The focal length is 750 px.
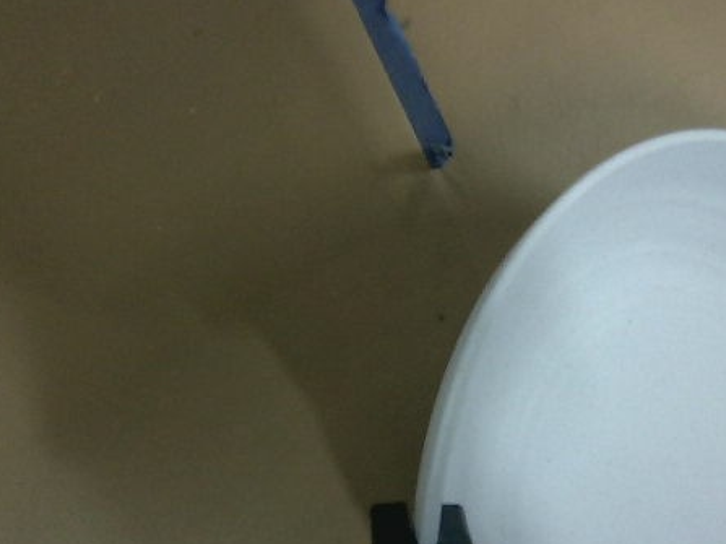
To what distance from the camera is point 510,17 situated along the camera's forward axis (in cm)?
21.9

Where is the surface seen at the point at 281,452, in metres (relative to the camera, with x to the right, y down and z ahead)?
(-0.021, 0.047, 0.195)

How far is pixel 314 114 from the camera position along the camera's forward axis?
196mm

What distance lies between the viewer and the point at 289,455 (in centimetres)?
19.6

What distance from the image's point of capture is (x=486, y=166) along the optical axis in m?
0.217

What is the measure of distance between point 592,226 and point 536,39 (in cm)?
5.8

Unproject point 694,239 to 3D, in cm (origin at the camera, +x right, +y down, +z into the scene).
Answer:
(9.9, -1.0, 22.7)

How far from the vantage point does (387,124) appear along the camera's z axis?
0.204 meters

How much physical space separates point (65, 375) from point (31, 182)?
4.5cm

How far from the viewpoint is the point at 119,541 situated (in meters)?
0.179

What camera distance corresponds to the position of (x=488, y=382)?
0.207 m

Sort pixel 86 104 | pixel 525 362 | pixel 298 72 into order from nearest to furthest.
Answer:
pixel 86 104 < pixel 298 72 < pixel 525 362

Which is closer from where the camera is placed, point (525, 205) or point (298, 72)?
point (298, 72)

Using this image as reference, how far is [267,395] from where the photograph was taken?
0.633 ft

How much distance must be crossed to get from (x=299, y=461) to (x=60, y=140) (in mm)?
99

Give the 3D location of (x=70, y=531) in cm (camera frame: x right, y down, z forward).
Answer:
(-6.8, 6.1, 17.5)

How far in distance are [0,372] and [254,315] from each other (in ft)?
0.195

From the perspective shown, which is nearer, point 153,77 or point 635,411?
point 153,77

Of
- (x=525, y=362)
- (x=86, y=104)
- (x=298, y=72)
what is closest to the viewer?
(x=86, y=104)

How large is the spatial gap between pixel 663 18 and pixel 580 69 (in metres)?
0.038

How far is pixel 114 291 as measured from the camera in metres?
0.177

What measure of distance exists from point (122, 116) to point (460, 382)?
10.7 centimetres

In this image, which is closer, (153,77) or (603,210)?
(153,77)
